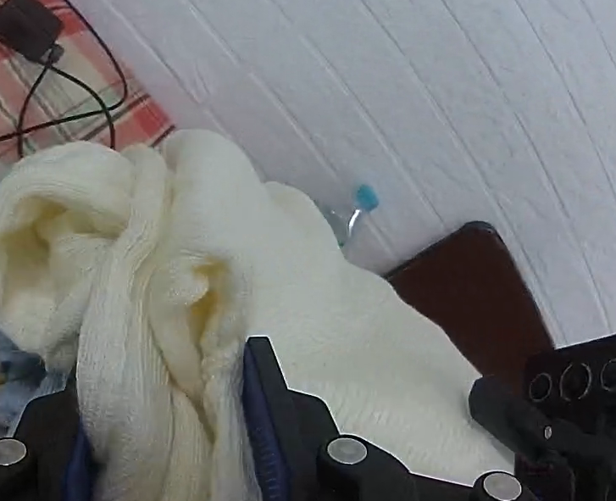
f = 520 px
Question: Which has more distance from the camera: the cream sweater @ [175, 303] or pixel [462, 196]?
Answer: My answer is pixel [462, 196].

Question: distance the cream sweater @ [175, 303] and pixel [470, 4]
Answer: roughly 64.9 cm

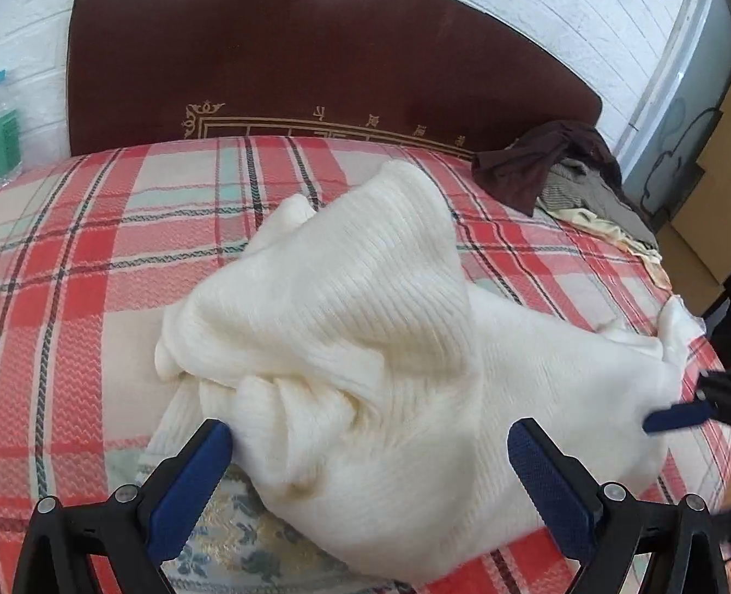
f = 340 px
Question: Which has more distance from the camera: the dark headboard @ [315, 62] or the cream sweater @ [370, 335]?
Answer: My answer is the dark headboard.

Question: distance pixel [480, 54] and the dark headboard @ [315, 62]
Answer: roughly 24.2 cm

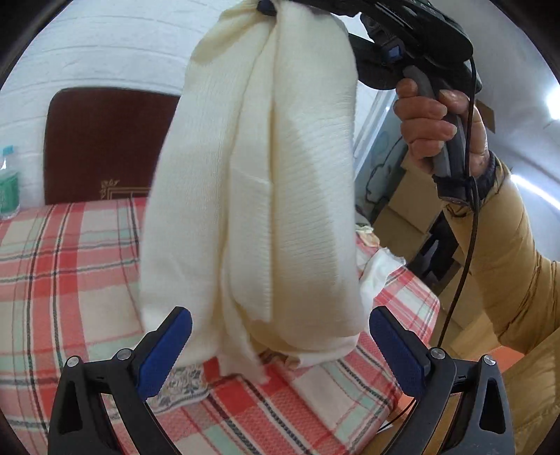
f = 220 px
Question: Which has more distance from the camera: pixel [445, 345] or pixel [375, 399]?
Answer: My answer is pixel [445, 345].

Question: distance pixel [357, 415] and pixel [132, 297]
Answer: roughly 33.3 cm

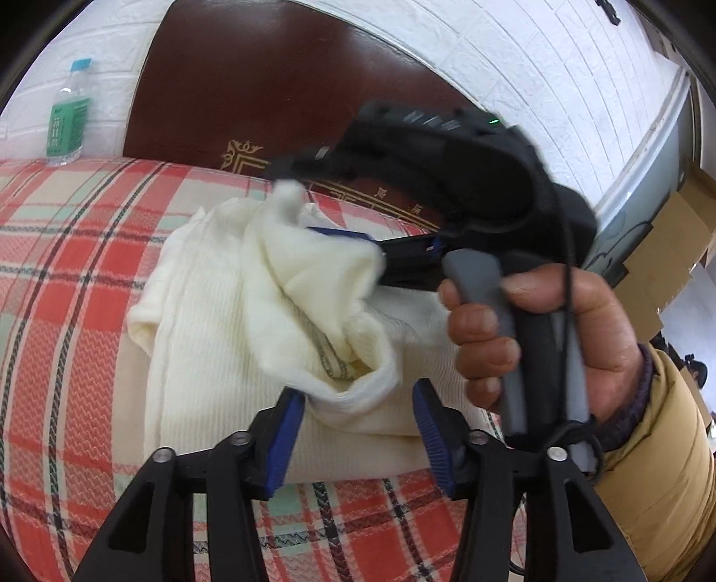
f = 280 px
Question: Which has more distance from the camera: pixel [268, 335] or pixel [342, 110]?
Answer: My answer is pixel [342, 110].

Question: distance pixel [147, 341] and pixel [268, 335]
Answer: roughly 8.3 cm

